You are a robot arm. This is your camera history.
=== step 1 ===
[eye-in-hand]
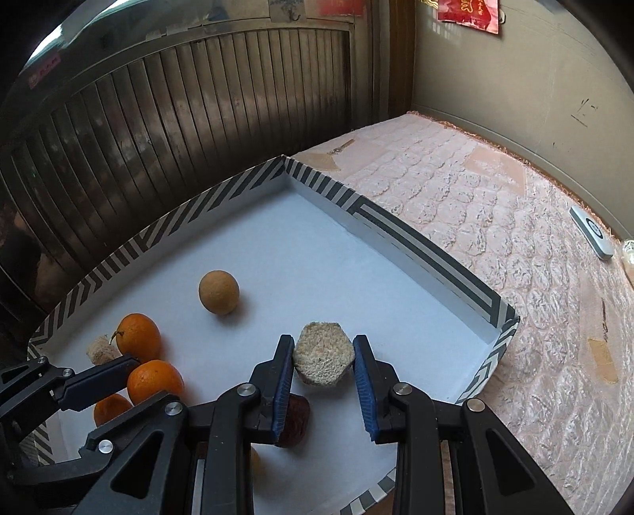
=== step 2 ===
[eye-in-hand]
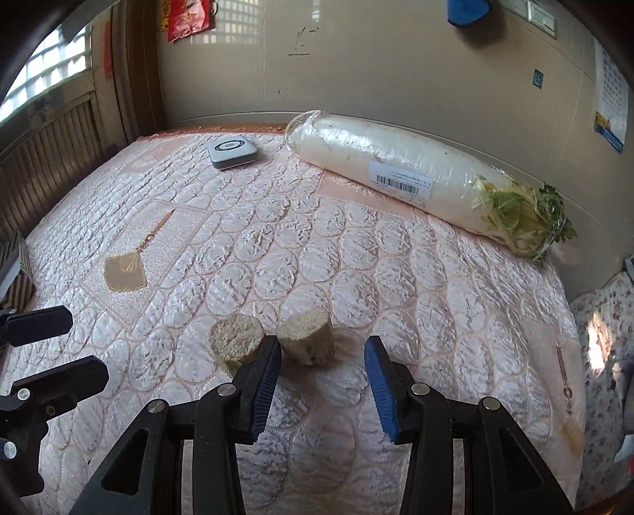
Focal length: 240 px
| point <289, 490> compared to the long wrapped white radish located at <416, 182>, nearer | point <289, 490> |
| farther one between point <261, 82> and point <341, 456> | point <261, 82> |
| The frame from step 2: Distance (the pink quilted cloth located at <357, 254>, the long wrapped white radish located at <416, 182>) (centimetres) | 8.7 |
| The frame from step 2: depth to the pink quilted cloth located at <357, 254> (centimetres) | 18.0 |
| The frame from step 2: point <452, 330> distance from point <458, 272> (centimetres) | 5.5 |
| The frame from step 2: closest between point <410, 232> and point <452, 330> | point <452, 330> |
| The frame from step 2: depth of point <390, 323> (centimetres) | 14.3 |
